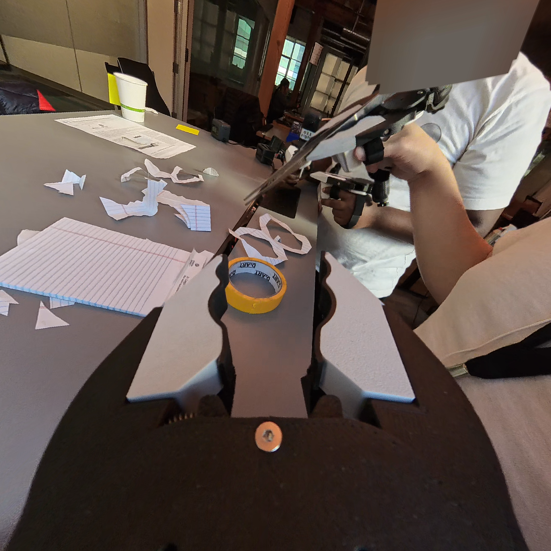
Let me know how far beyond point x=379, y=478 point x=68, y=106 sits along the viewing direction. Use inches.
122.5

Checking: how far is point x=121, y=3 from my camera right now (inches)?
88.6

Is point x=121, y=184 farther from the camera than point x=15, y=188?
Yes.

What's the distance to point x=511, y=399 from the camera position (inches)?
7.7

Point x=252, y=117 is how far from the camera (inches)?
118.3

